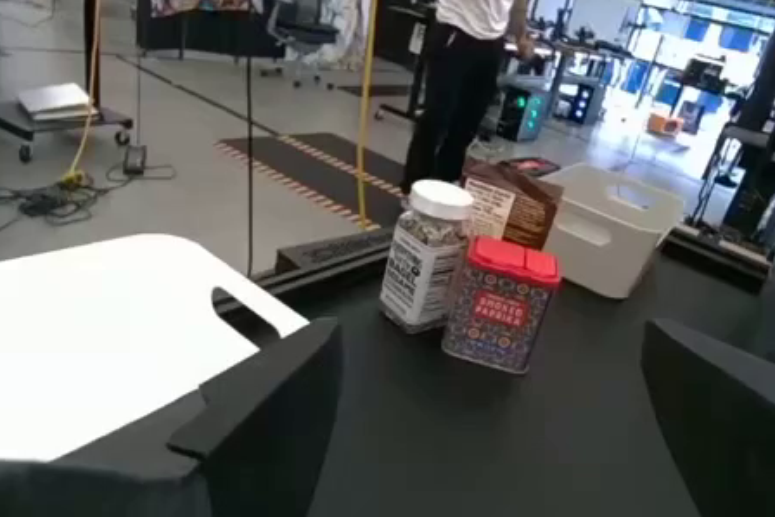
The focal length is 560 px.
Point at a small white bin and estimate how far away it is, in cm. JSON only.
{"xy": [604, 249], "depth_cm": 54.4}
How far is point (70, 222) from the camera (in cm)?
211.3
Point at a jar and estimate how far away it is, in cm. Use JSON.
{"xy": [428, 239], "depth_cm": 38.7}
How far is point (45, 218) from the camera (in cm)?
209.7
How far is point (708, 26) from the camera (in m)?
4.000
